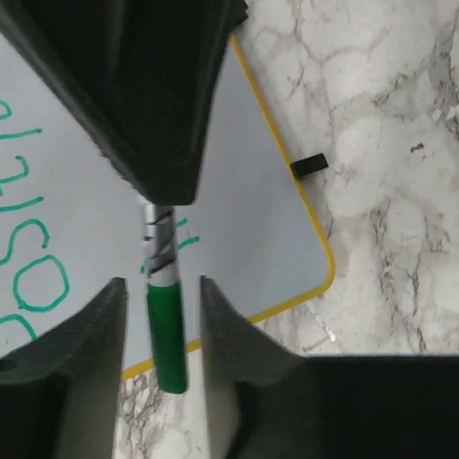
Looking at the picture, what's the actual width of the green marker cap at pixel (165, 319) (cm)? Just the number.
1.0
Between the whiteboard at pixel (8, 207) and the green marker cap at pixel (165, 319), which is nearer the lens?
green marker cap
